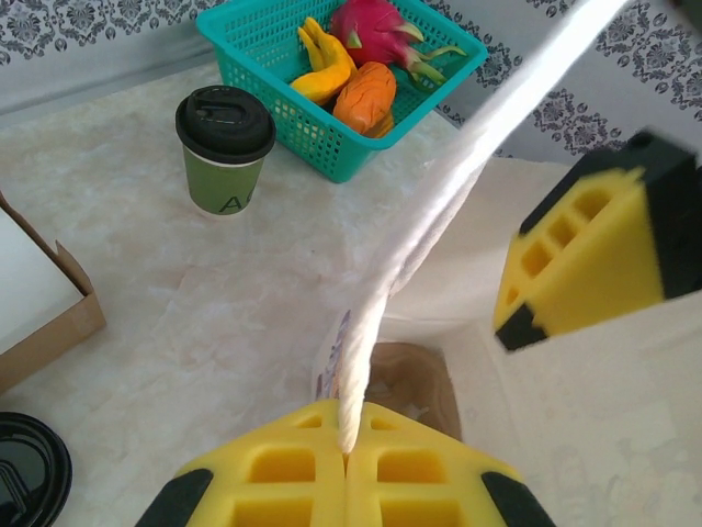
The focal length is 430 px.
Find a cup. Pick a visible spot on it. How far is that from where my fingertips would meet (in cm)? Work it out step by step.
Where the fingertips would meet: at (347, 424), depth ≈ 9.4 cm
Cup: at (225, 126), depth ≈ 37.1 cm
Ahead = object depth − fingertip depth = 37.1 − 9.4 = 27.7 cm
Right of the fingertips ≈ -10.3 cm
Down from the fingertips ≈ -15.5 cm
Distance = √(ahead² + right² + down²) = √(27.7² + (-10.3)² + (-15.5)²) = 33.4 cm
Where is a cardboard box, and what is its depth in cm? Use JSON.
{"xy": [83, 318], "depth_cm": 33.9}
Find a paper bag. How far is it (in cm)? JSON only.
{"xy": [593, 408], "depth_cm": 24.4}
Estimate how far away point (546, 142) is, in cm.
68.9
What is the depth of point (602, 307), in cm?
14.5
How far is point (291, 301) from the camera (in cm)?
43.8
